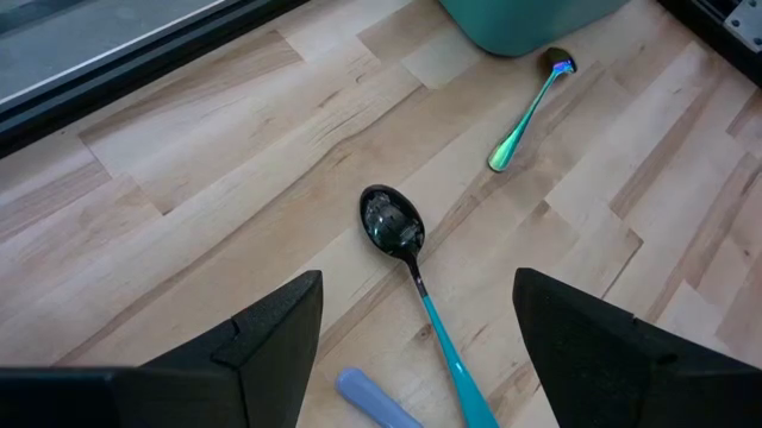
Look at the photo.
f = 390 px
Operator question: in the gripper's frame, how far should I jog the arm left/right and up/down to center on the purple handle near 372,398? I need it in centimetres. 1.8 cm left, 13.4 cm down.
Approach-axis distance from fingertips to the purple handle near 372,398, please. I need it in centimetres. 9.2 cm.
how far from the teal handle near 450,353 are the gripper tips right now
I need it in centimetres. 17.2 cm.
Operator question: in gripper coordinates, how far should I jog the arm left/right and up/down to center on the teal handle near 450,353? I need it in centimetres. 3.4 cm right, 12.1 cm down.
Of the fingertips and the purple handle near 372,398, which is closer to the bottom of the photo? The purple handle near 372,398.
